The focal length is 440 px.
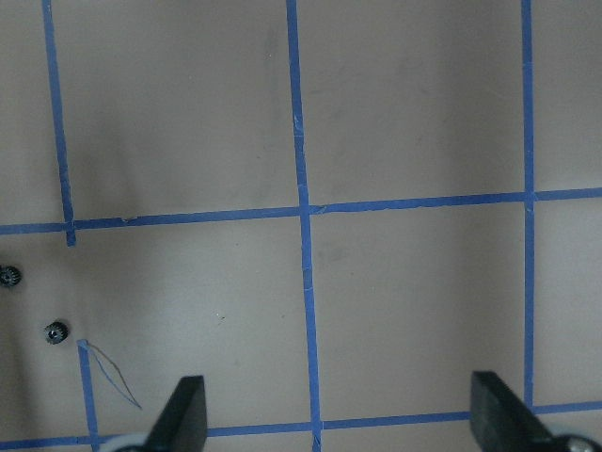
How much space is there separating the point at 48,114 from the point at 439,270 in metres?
0.44

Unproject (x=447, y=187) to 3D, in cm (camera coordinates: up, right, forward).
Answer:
(4.0, 15.1, 45.9)

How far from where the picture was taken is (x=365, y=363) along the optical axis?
478 millimetres

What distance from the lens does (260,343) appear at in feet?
1.56

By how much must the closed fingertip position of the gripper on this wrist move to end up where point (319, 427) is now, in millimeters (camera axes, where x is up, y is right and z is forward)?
(-165, 6, 325)

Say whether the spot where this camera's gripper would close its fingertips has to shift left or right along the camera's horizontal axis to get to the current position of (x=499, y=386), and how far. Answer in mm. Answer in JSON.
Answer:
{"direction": "right", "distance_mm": 47}

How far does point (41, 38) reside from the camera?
1.432 feet

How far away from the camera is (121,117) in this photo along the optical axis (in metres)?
0.45

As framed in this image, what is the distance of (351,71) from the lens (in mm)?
445

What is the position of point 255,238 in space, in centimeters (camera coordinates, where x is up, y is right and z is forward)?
(-1.3, -5.0, 46.2)

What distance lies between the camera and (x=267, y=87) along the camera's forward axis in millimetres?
445

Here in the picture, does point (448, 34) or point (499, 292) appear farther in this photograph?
point (499, 292)

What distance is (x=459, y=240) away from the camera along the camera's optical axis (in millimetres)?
466

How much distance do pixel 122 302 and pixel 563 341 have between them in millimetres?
482

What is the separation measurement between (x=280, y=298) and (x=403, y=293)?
0.435 feet

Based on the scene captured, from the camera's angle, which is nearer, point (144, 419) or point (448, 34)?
point (448, 34)

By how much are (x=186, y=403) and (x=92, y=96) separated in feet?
1.34

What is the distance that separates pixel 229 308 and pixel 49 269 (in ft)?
0.64

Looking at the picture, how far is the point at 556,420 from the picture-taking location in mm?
490

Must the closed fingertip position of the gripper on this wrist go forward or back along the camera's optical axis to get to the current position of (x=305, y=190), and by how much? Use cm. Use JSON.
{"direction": "forward", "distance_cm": 29.7}

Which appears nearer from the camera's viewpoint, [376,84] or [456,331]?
[376,84]

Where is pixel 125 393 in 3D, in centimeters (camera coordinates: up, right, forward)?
(-18.3, -19.4, 47.8)

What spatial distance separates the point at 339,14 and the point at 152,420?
1.553 feet

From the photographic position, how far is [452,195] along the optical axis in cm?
46.0

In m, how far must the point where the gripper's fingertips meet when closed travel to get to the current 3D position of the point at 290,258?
0.31
